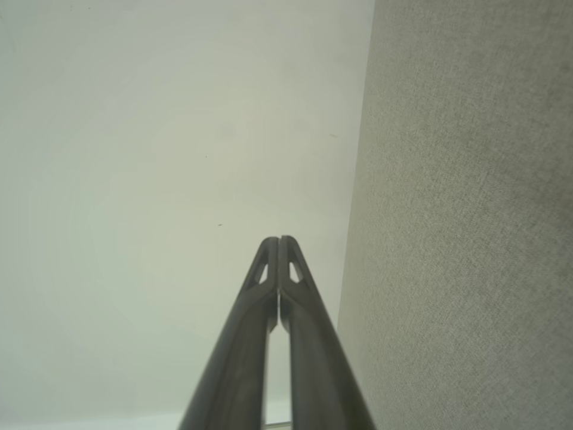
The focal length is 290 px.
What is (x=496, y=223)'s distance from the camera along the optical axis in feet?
0.528

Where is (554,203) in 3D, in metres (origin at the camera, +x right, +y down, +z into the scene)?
(0.121, -0.005, 0.128)

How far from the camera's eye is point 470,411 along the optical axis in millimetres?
179

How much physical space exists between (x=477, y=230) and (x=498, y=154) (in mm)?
45

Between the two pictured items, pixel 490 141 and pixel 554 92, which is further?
pixel 490 141

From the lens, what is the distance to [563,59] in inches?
4.85

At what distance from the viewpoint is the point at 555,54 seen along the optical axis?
0.415 feet

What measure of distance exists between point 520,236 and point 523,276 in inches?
0.79

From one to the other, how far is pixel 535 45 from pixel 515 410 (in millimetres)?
186

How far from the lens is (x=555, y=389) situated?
125mm

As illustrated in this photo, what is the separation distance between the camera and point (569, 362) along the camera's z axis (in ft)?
0.392

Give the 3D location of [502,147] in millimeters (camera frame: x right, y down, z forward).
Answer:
(116, -36, 157)

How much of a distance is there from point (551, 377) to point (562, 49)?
149 mm

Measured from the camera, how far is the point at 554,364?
0.413 feet

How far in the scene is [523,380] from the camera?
0.142 meters

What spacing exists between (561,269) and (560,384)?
0.178ft

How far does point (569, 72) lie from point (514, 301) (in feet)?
0.359

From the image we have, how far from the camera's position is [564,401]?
120 millimetres

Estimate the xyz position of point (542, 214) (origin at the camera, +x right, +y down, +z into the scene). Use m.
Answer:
(0.120, -0.001, 0.134)

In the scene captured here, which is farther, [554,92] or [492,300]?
[492,300]
